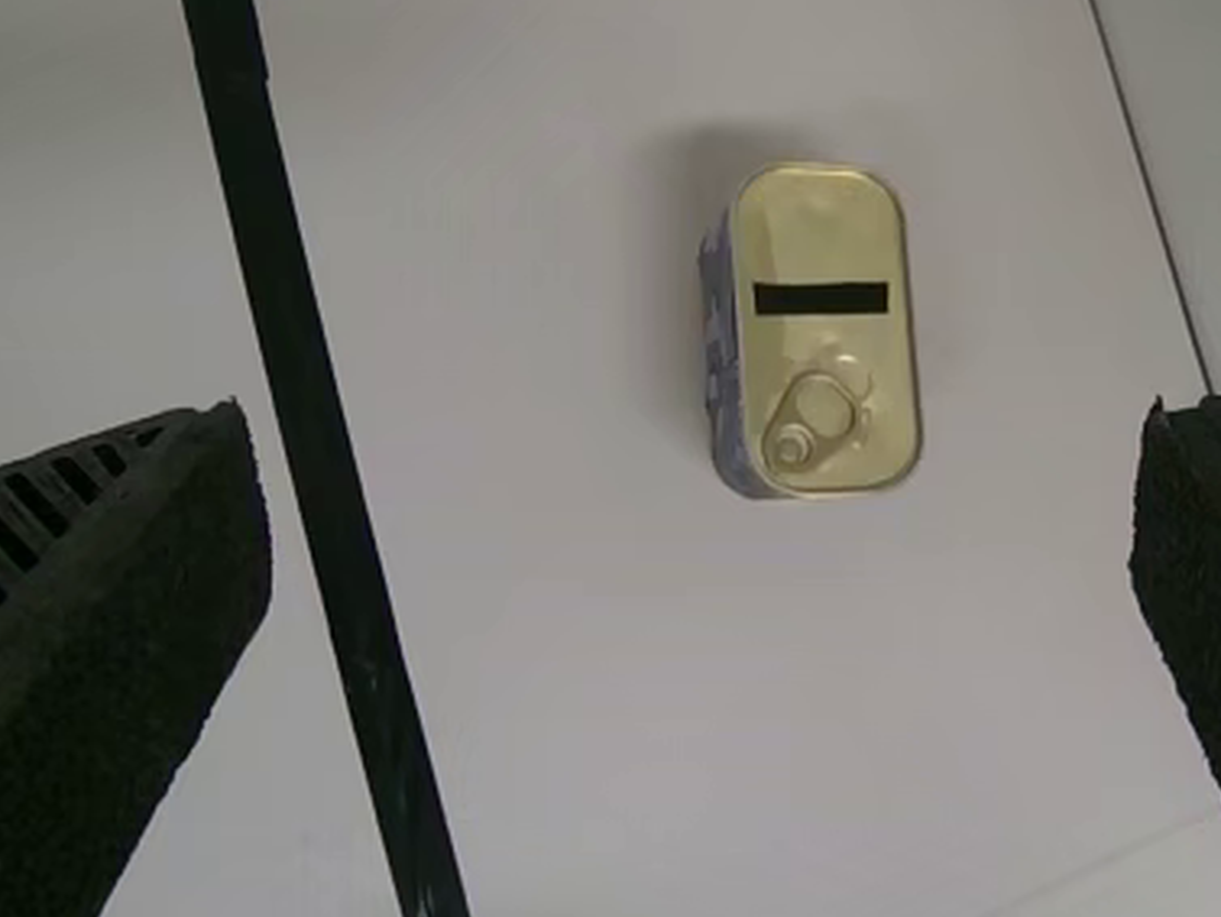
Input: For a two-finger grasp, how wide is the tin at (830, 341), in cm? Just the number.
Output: 6.4
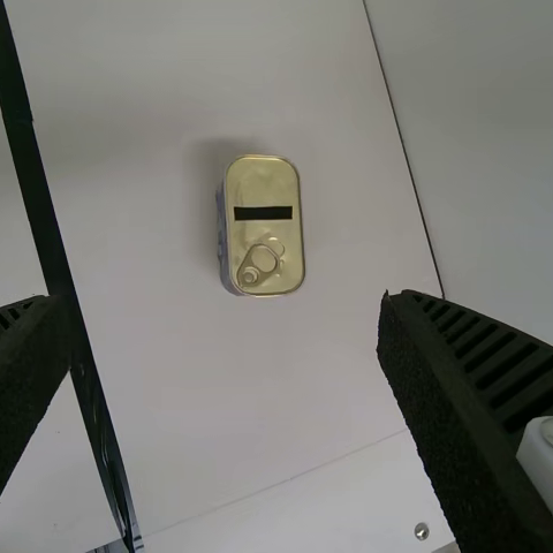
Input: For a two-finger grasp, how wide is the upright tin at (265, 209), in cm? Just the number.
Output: 5.9
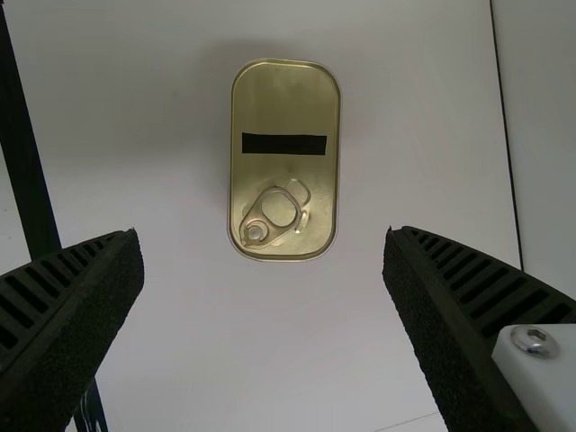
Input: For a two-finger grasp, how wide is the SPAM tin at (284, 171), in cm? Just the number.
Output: 5.5
